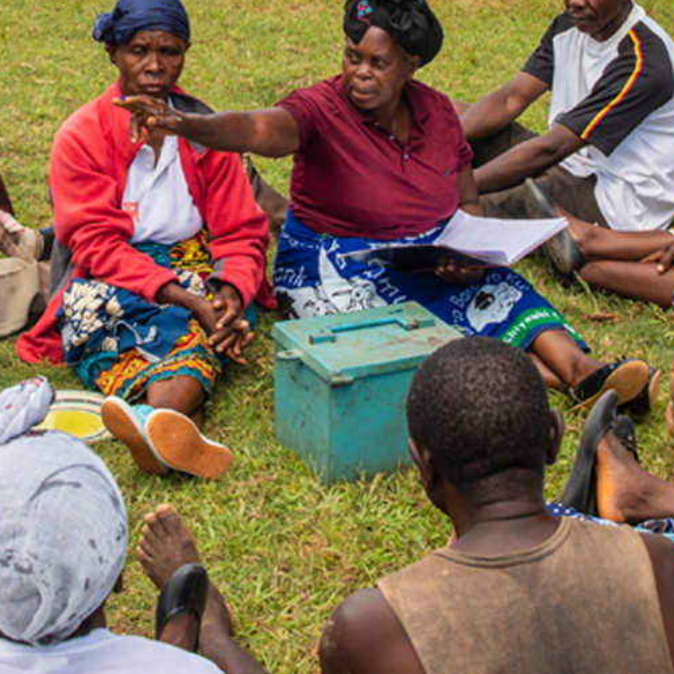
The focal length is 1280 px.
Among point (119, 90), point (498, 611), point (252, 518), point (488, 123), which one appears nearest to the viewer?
point (498, 611)

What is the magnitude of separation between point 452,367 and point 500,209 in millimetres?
3938

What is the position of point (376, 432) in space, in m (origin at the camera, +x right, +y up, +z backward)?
(0.13, -0.30, -4.05)

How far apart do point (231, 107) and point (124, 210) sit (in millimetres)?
3034

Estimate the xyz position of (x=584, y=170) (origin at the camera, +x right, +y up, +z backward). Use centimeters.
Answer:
(111, 75, -572)

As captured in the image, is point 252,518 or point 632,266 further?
point 632,266

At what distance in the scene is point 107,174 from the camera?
14.9 feet

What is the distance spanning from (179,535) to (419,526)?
84cm

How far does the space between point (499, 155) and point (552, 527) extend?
160 inches

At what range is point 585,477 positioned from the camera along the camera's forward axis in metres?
3.60

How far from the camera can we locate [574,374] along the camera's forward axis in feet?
14.7

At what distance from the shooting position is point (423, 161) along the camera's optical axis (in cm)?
469

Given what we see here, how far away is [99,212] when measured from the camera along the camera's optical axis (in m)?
4.52

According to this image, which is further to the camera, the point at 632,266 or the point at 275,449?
the point at 632,266

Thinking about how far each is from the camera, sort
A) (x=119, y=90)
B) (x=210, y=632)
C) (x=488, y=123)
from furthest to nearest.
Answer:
(x=488, y=123) > (x=119, y=90) > (x=210, y=632)

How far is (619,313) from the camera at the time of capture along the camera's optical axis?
5272 millimetres

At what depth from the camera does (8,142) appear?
690 centimetres

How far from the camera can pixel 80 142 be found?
4507mm

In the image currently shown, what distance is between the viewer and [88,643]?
1.89 m

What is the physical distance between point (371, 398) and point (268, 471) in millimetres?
450

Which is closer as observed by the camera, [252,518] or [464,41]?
[252,518]

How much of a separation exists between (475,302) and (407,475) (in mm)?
858

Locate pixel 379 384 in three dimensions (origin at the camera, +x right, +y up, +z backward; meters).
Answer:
(0.13, -0.15, -3.95)
